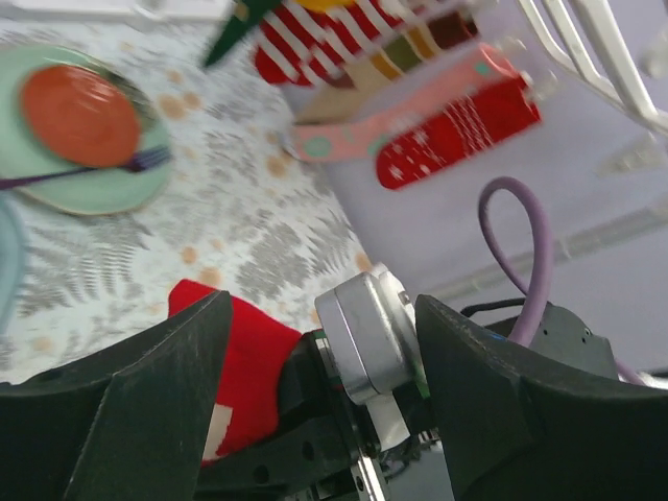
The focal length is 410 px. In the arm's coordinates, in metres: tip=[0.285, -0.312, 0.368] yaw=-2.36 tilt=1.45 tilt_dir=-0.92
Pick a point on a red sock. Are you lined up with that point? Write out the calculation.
Red sock: pixel (245, 355)
Going straight down, the gripper lands at: (318, 305)
Error right in the image ≈ 0.011 m (measured parallel to the ground, though from here the point appears left of the landing spot)
Error up in the image ≈ -0.006 m
Image right, in the arm's axes = (cos(yaw), sin(yaw)) = (cos(-2.36), sin(-2.36)) = (-0.710, -0.704)
Image up, in the arm's axes = (-sin(yaw), cos(yaw)) = (0.704, -0.710)
Move = error right × image right + error up × image up = 0.011 × (-0.710, -0.704) + (-0.006) × (0.704, -0.710) = (-0.012, -0.003) m
Target = tip + move = (0.285, -0.312) + (-0.012, -0.003) = (0.273, -0.315) m
Length of the move = √((-0.012)² + (-0.003)²) = 0.012 m
Lined up (within 0.02 m)? 0.012 < 0.02, so yes
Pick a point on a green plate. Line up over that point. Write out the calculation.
Green plate: pixel (115, 188)
Going straight down, the gripper lands at: (318, 305)
Error right in the image ≈ -0.003 m
Error up in the image ≈ 0.227 m
Image right, in the arm's axes = (cos(yaw), sin(yaw)) = (cos(-2.36), sin(-2.36)) = (-0.710, -0.704)
Image up, in the arm's axes = (-sin(yaw), cos(yaw)) = (0.704, -0.710)
Move = error right × image right + error up × image up = -0.003 × (-0.710, -0.704) + 0.227 × (0.704, -0.710) = (0.162, -0.159) m
Target = tip + move = (0.285, -0.312) + (0.162, -0.159) = (0.447, -0.471) m
Length of the move = √(0.162² + (-0.159)²) = 0.227 m
Lined up to begin with (within 0.02 m)? 0.227 ≥ 0.02, so no
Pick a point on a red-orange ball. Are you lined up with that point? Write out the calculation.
Red-orange ball: pixel (78, 113)
Going straight down, the gripper lands at: (318, 305)
Error right in the image ≈ -0.063 m
Error up in the image ≈ 0.290 m
Image right, in the arm's axes = (cos(yaw), sin(yaw)) = (cos(-2.36), sin(-2.36)) = (-0.710, -0.704)
Image up, in the arm's axes = (-sin(yaw), cos(yaw)) = (0.704, -0.710)
Move = error right × image right + error up × image up = -0.063 × (-0.710, -0.704) + 0.290 × (0.704, -0.710) = (0.249, -0.162) m
Target = tip + move = (0.285, -0.312) + (0.249, -0.162) = (0.534, -0.474) m
Length of the move = √(0.249² + (-0.162)²) = 0.297 m
Lined up (within 0.02 m)? 0.297 ≥ 0.02, so no
